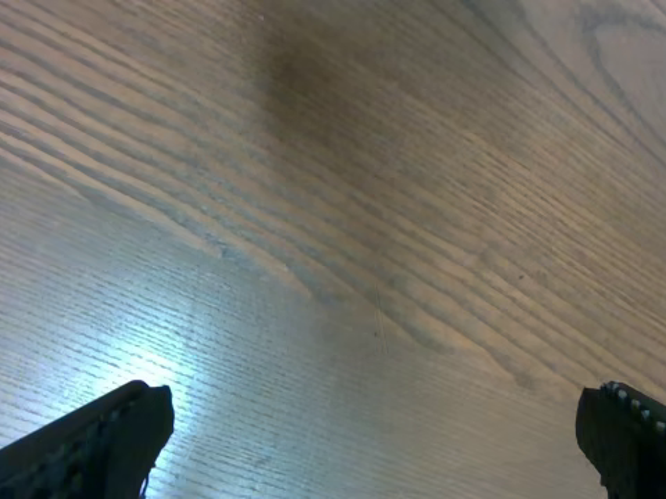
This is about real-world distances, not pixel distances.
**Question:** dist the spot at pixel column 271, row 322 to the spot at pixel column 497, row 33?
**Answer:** About 23.6 cm apart.

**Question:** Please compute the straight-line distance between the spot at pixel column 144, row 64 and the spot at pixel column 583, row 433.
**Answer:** Looks like 26.6 cm.

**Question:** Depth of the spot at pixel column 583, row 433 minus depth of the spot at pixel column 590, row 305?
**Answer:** My estimate is -22.6 cm.

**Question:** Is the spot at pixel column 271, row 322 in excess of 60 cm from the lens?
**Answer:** no

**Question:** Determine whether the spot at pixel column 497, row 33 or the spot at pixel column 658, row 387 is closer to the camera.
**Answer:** The spot at pixel column 497, row 33 is the nearer one.

